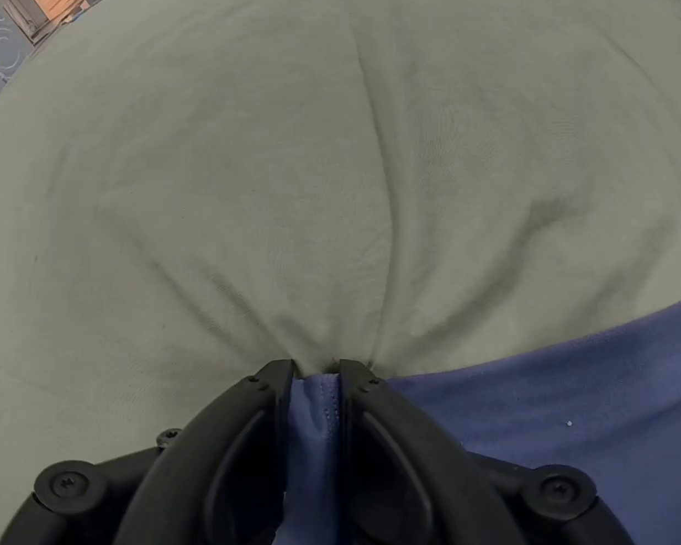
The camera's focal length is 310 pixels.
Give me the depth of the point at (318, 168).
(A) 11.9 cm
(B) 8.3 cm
(A) 11.9 cm
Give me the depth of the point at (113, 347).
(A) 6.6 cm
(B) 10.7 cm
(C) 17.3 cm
(B) 10.7 cm
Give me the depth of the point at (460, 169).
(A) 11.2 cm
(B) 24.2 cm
(A) 11.2 cm
